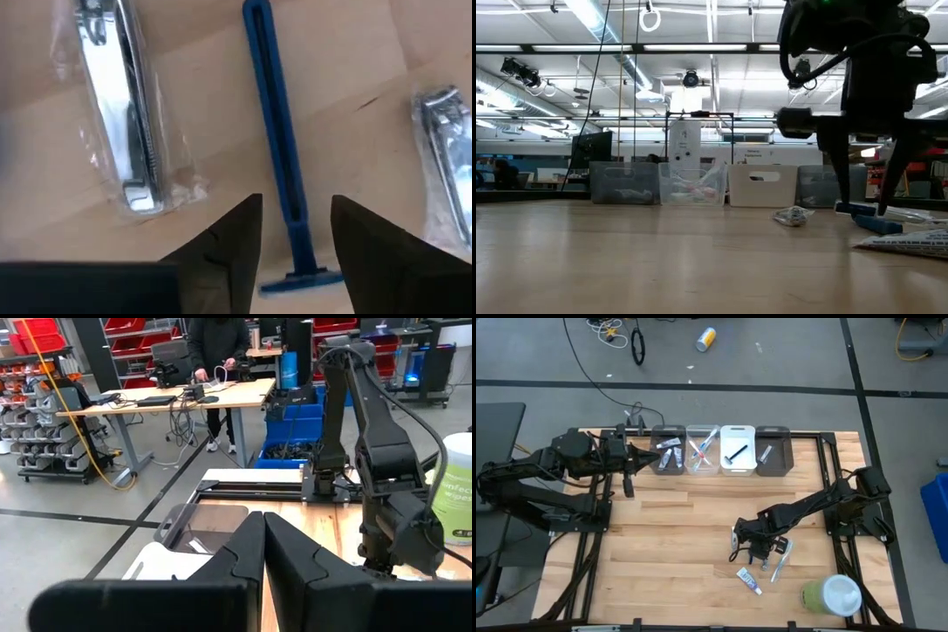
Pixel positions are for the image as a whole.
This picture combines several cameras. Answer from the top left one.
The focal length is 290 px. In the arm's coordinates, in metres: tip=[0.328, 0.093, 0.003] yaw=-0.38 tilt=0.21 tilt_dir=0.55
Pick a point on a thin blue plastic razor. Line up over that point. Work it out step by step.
Thin blue plastic razor: at (280, 146)
Spot straight below the gripper: (299, 198)
Offset right in the image ≈ -0.008 m
Offset up in the image ≈ 0.020 m
Image right, in the arm's axes = (cos(yaw), sin(yaw)) = (cos(-0.38), sin(-0.38)) = (0.929, -0.371)
Image up, in the arm's axes = (-sin(yaw), cos(yaw)) = (0.371, 0.929)
Move = offset right × image right + offset up × image up = -0.008 × (0.929, -0.371) + 0.020 × (0.371, 0.929) = (0.000, 0.022) m
New position = tip + move = (0.328, 0.093) + (0.000, 0.022) = (0.328, 0.115) m
Length of the move = √(0.000² + 0.022²) = 0.022 m
Lined up before moving (within 0.02 m)? 0.022 ≥ 0.02, so no
